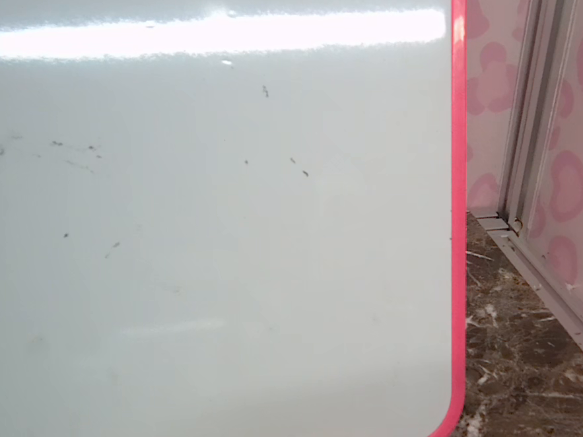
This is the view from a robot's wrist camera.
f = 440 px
How far does the camera sit from the spot at pixel [321, 197]? I need it in cm. 17.1
Please tell me the depth of the spot at pixel [488, 227] as seen from the camera. I need it in cm. 47.8
Quick one: depth of the spot at pixel [426, 154]? I need it in cm. 16.6
The spot at pixel [154, 47] is how far from the camera? I need it in cm. 17.7
please estimate depth for the spot at pixel [393, 111]
I need it in cm. 16.7
